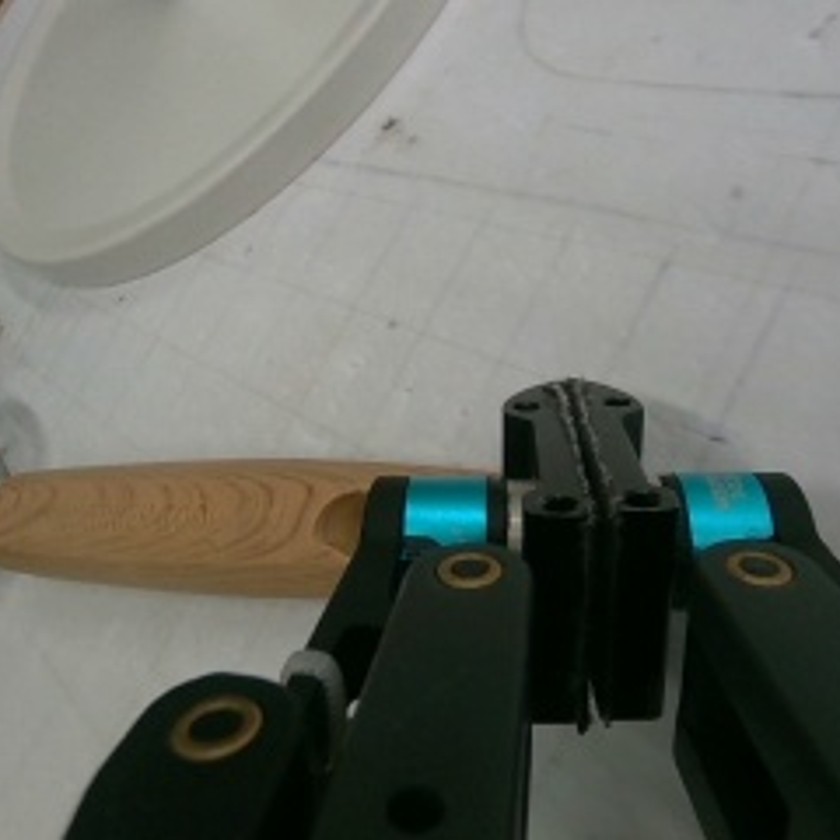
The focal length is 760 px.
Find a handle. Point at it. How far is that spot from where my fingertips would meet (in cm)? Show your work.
Where the fingertips would meet: at (545, 463), depth ≈ 11.2 cm
Handle: at (204, 526), depth ≈ 11.7 cm
Ahead = object depth − fingertip depth = 11.7 − 11.2 = 0.5 cm
Right of the fingertips ≈ -5.2 cm
Down from the fingertips ≈ 1.0 cm
Straight-line distance = √(ahead² + right² + down²) = √(0.5² + (-5.2)² + 1.0²) = 5.3 cm
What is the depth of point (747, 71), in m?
0.124
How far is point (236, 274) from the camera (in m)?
0.177
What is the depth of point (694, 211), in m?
0.119
